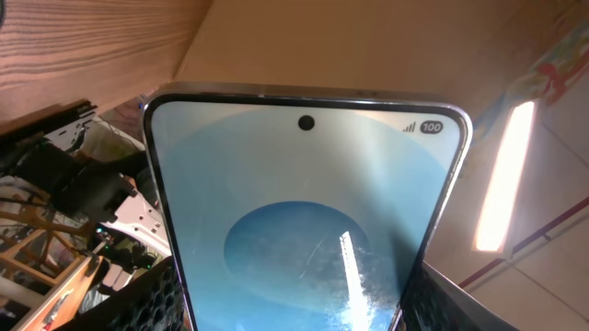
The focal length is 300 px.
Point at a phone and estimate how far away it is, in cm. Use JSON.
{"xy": [306, 174], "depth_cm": 7.2}
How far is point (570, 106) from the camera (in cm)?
220.0
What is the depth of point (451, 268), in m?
2.404
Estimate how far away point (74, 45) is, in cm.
41.1
